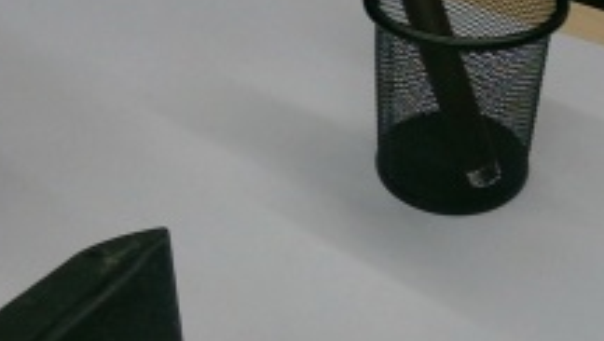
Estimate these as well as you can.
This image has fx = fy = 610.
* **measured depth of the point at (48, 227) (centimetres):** 32
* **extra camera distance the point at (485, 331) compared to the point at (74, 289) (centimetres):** 17
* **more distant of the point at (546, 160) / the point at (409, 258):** point at (546, 160)
